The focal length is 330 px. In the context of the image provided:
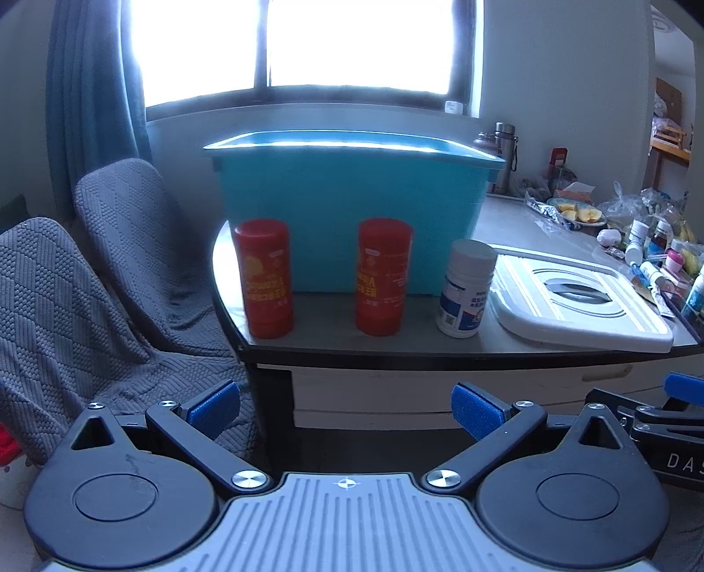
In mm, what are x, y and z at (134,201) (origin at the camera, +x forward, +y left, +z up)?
(769, 616, 297)

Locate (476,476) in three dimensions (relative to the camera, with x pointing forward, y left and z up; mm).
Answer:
(62, -28, -38)

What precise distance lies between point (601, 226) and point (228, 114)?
1234 millimetres

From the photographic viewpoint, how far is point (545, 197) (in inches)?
37.10

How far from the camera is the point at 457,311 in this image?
1.053 ft

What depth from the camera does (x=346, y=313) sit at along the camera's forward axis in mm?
365

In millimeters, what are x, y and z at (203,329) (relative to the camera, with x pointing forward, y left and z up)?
(814, 387, -66)

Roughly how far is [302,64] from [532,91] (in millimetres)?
828

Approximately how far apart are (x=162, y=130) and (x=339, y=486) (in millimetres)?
1280

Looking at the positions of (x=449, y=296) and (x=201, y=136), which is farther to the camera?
(x=201, y=136)

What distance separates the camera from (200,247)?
1.103m

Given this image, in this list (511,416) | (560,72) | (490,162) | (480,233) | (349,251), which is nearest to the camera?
(511,416)

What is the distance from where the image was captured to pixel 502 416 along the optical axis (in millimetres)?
96

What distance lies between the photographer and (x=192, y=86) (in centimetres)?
96.6

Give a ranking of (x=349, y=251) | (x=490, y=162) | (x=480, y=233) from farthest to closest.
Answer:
(x=480, y=233) → (x=349, y=251) → (x=490, y=162)

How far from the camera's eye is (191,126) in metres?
0.934

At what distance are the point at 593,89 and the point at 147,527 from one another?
1.461m

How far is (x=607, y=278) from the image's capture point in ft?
1.532

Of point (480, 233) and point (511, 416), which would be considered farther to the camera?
point (480, 233)

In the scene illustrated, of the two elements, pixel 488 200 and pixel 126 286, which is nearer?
pixel 126 286

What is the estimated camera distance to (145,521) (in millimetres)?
41

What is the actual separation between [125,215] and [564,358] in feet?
3.280

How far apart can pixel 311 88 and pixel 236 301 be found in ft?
3.270
